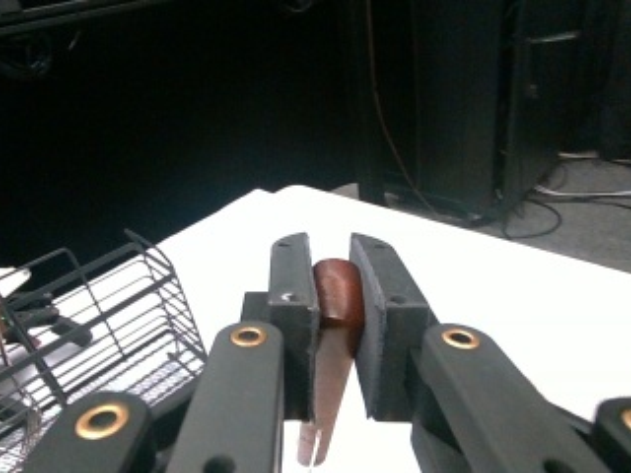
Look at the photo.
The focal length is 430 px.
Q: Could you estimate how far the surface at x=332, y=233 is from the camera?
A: 569 millimetres
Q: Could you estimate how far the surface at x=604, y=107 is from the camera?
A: 2064 millimetres
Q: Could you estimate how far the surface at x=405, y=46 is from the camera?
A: 1499 millimetres
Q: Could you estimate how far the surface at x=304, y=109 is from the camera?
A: 1506 millimetres
